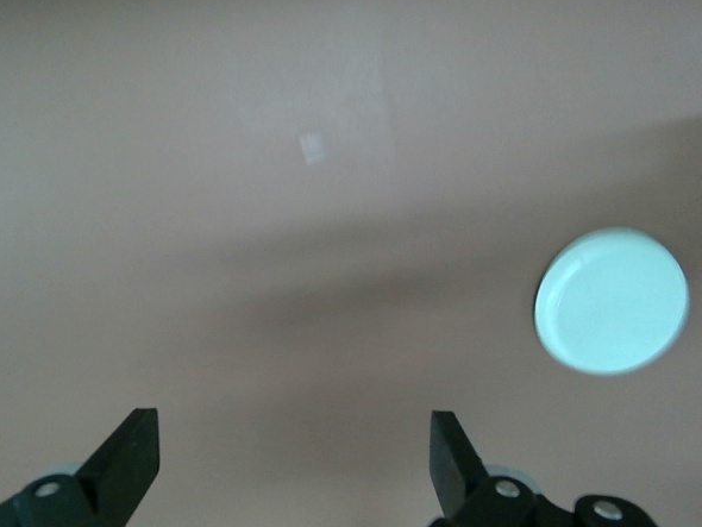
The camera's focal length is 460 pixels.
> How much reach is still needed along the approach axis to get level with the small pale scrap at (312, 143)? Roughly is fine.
381 mm or so.
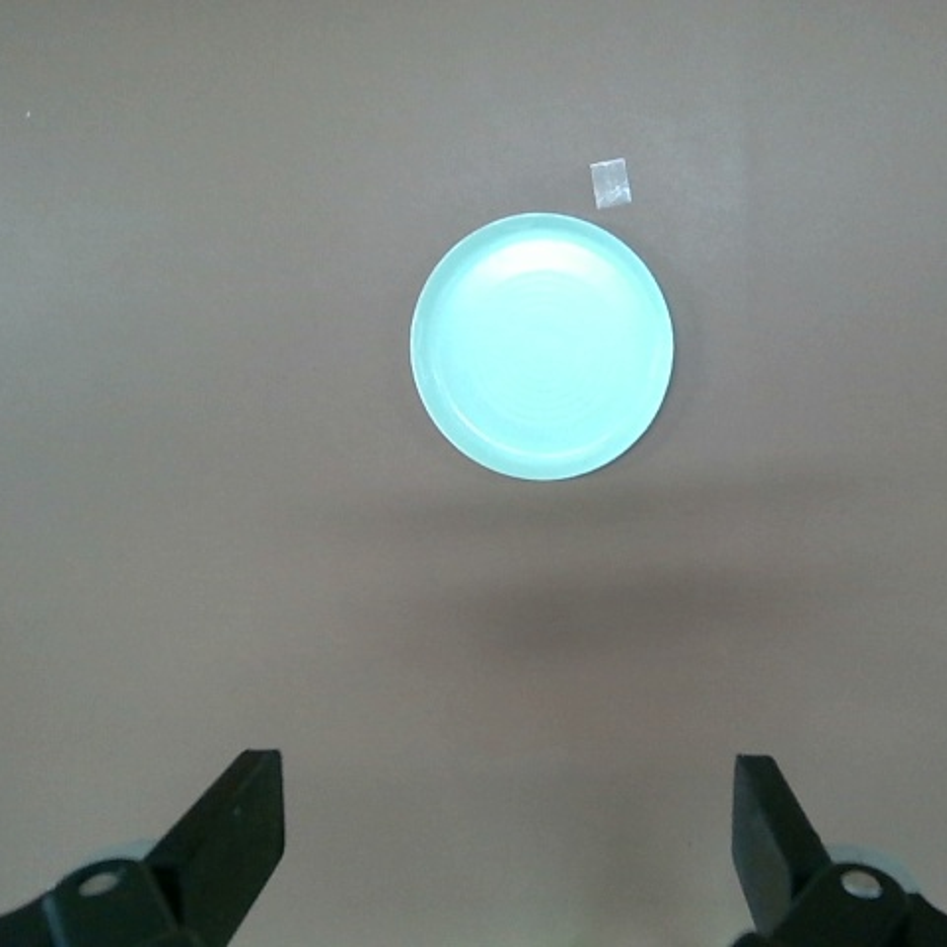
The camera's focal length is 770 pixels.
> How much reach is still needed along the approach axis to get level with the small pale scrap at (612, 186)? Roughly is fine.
377 mm or so.
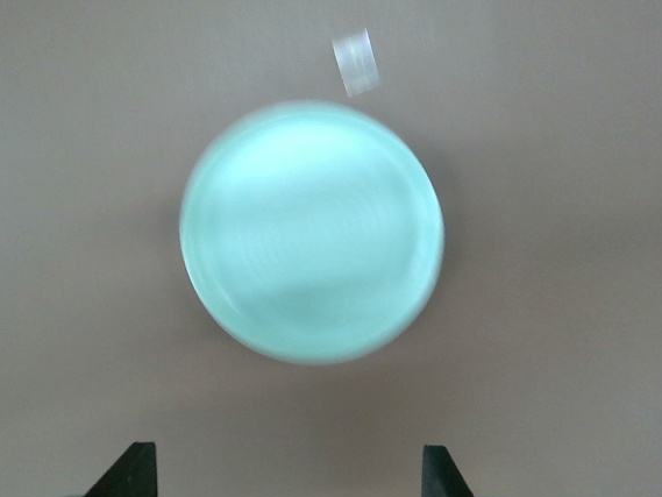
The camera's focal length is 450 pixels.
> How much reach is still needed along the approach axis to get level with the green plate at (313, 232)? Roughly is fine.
166 mm or so.
